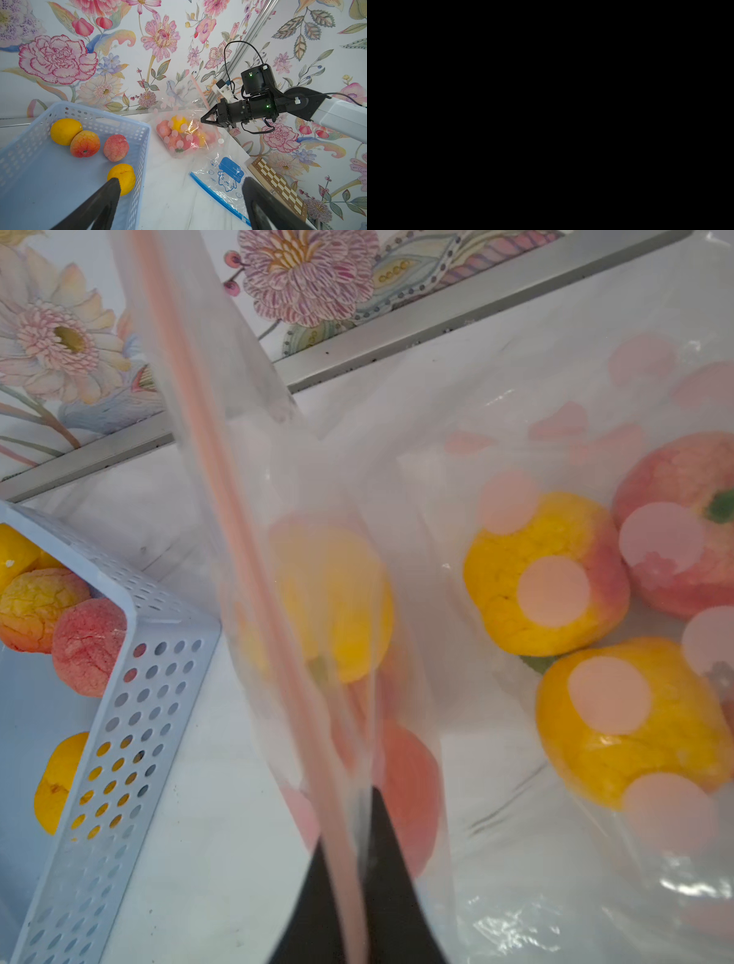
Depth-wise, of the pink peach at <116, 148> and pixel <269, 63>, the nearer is the pink peach at <116, 148>.
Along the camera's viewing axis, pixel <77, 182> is 29.7 cm out.
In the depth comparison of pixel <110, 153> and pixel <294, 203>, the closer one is pixel <110, 153>.
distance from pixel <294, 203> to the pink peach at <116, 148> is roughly 70.3 cm
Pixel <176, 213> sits 34.0 cm from the camera.
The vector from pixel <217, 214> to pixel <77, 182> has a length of 38.7 cm.
